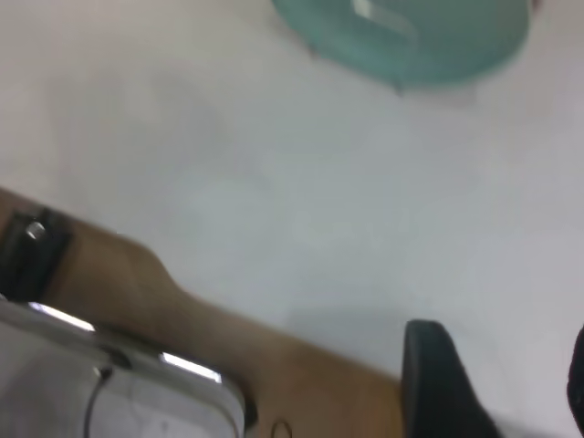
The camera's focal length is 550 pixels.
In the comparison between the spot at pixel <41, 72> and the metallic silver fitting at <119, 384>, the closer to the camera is the metallic silver fitting at <119, 384>.
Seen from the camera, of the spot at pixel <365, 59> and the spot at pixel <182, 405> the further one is the spot at pixel <365, 59>.
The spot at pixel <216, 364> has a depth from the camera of 44.7 cm.
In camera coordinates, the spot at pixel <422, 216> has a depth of 47.3 cm.
